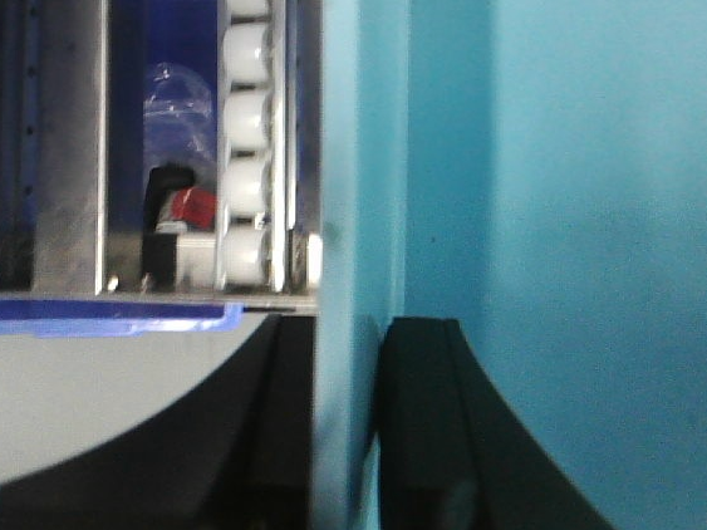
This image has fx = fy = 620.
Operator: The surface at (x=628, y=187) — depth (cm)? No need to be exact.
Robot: 17 centimeters
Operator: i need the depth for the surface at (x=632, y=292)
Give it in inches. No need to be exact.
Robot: 7 inches
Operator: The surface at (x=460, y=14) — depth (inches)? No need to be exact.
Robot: 7 inches
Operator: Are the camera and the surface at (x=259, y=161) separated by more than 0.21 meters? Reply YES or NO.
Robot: YES
